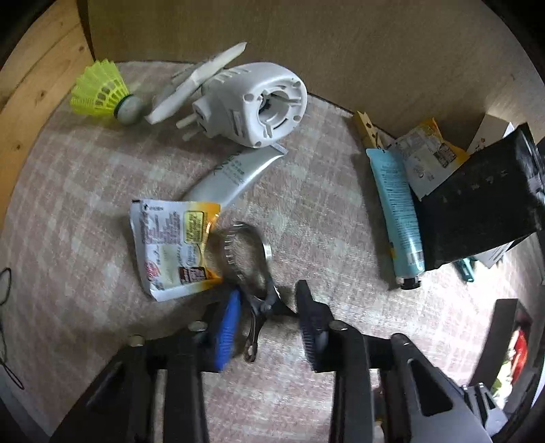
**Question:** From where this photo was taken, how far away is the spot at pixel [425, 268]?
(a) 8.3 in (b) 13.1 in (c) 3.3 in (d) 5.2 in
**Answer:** (d) 5.2 in

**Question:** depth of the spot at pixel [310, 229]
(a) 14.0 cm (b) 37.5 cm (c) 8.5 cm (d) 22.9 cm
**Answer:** (a) 14.0 cm

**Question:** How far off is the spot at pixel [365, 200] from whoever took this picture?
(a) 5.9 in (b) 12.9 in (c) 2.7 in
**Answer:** (a) 5.9 in

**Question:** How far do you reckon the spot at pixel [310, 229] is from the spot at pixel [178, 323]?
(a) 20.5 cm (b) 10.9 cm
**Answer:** (b) 10.9 cm

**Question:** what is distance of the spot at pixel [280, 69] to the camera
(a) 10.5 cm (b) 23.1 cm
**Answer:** (a) 10.5 cm

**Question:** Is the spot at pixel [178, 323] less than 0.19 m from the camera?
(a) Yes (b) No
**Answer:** (a) Yes

